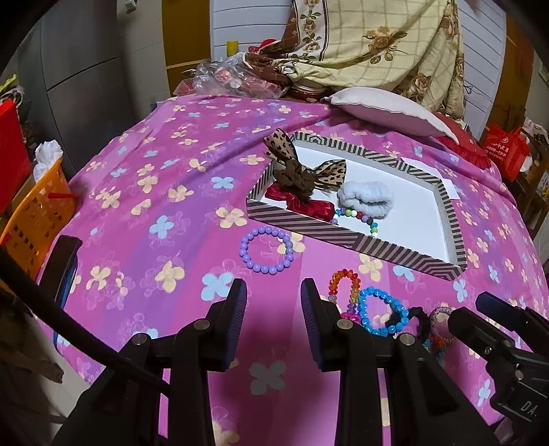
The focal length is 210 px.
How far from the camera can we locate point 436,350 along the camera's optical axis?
16.7 cm

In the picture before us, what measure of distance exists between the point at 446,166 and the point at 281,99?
2.247 ft

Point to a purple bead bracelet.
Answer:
(267, 249)

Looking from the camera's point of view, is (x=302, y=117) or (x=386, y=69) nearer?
(x=302, y=117)

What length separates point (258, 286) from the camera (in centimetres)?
23.0

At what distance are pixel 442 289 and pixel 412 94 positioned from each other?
37.57 inches

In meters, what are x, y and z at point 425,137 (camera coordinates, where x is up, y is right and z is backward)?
(0.313, 0.507, -0.527)

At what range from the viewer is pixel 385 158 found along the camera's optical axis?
362 millimetres

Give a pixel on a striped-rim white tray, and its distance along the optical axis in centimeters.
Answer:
[357,245], 25.2 centimeters

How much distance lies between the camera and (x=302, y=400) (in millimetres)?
151

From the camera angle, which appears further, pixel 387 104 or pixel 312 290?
pixel 387 104

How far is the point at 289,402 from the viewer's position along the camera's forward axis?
150 millimetres

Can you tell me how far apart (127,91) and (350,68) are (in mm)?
1543

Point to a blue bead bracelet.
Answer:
[381, 310]

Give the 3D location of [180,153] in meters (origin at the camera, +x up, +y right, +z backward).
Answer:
(0.167, -0.205, -0.405)

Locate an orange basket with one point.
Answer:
[34, 216]

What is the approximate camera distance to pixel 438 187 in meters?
0.336

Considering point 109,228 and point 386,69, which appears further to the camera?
point 386,69

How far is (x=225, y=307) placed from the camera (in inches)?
3.58

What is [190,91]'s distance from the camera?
735 mm

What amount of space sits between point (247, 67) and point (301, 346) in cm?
97.9
